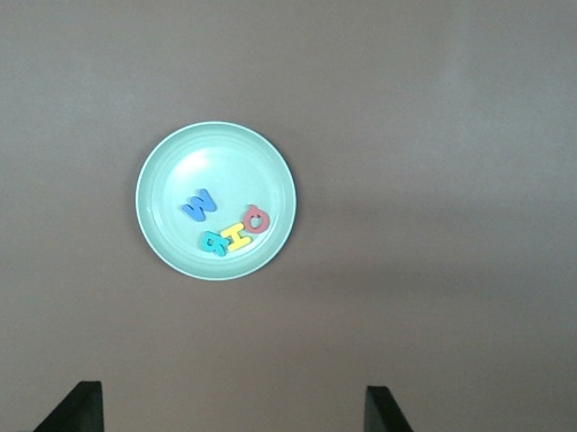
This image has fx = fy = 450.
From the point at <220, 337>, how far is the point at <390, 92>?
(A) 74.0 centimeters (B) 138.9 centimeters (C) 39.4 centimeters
(C)
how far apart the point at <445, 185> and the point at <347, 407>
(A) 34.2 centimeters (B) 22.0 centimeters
(A)
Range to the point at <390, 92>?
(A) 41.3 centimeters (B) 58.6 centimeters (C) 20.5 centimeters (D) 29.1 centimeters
(B)
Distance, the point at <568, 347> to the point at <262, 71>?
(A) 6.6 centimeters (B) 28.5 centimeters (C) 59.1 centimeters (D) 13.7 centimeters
(C)
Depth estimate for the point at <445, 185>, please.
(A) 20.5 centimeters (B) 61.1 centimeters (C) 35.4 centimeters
(B)
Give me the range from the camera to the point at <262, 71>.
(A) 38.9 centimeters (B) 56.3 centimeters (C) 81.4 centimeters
(B)
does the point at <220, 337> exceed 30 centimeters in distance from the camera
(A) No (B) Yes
(B)
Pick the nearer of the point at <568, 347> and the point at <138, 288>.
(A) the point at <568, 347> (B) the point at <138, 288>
(B)
